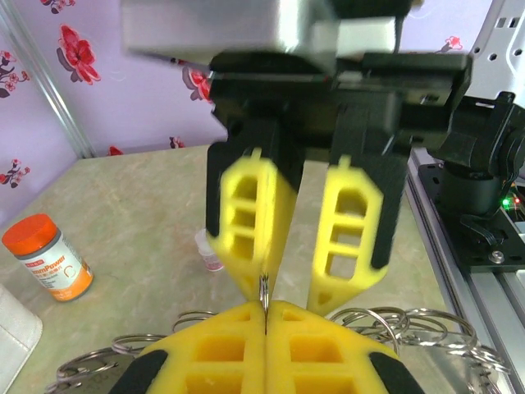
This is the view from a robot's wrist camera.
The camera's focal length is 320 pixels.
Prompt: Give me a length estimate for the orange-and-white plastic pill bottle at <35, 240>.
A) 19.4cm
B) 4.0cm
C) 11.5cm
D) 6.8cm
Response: C)

